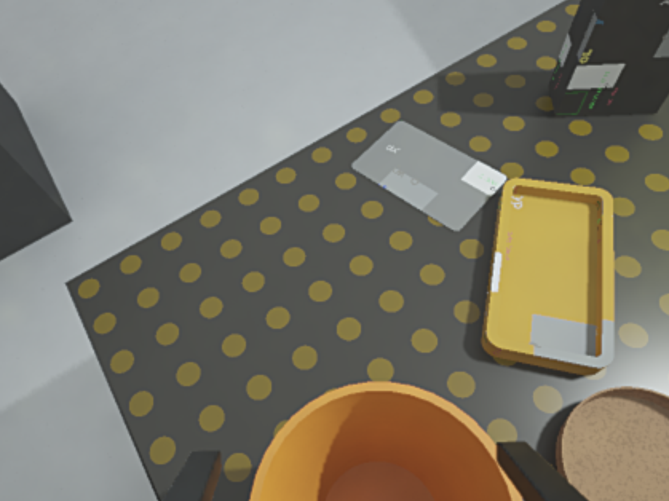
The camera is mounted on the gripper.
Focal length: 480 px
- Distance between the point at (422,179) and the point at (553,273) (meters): 0.099
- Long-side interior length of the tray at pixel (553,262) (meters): 0.100
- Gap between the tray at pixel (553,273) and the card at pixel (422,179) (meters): 0.005
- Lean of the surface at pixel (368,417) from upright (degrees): 9
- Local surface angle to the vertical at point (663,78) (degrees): 0
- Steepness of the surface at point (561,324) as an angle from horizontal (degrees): 0
